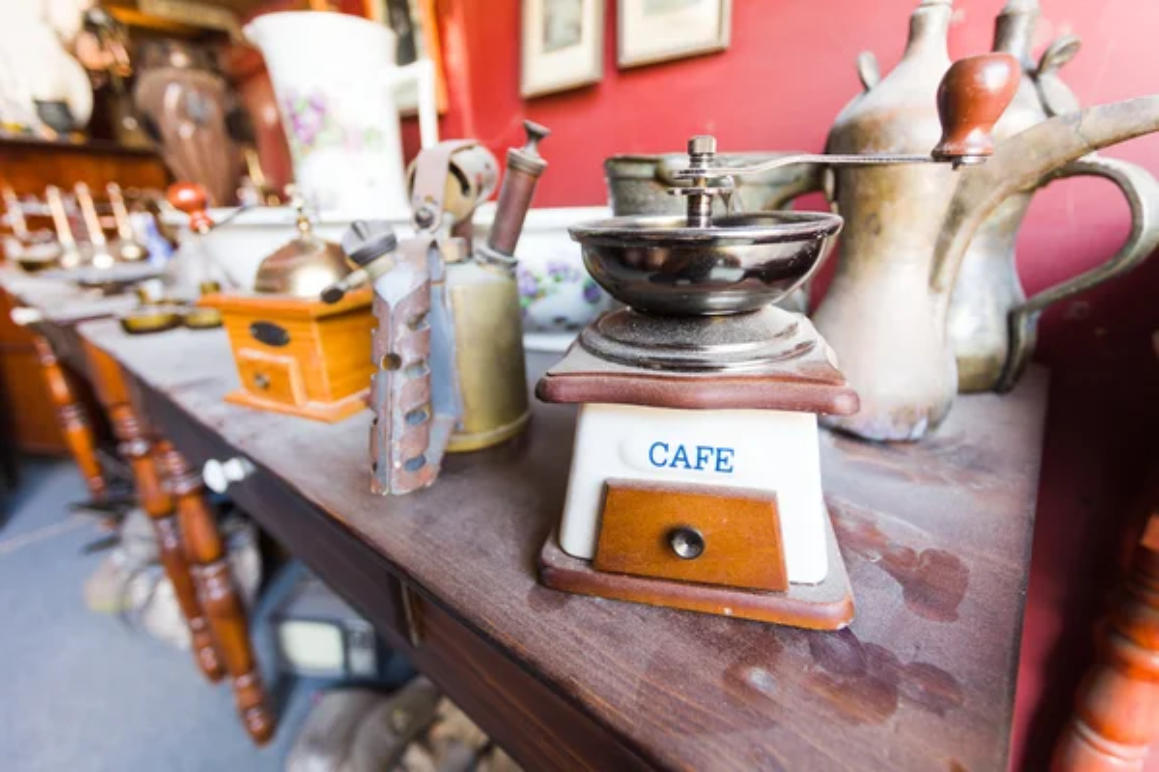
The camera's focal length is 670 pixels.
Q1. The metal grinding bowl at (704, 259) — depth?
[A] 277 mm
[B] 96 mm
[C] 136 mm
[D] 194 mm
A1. A

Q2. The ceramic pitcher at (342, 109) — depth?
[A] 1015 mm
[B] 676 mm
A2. B

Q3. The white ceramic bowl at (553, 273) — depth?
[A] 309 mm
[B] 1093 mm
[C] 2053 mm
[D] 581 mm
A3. D

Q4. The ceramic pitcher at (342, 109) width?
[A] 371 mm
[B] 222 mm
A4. B

